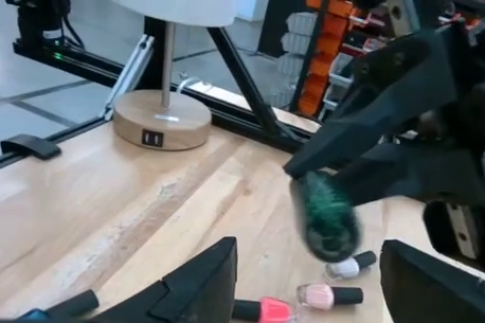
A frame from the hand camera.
Q1. Because of the dark cap at (366, 258), which side of the frame is the risky lane, left or right?
A1. Right.

Q2. Which way should I slide the picture under the crop box to centre the black cap at (347, 294), left or right?
A2. Left.

Q3. In standard image coordinates, where y grows downward, which of the black cap at (347, 294) or the green glitter bottle at (328, 226) has the smaller y value?
A3. The green glitter bottle.

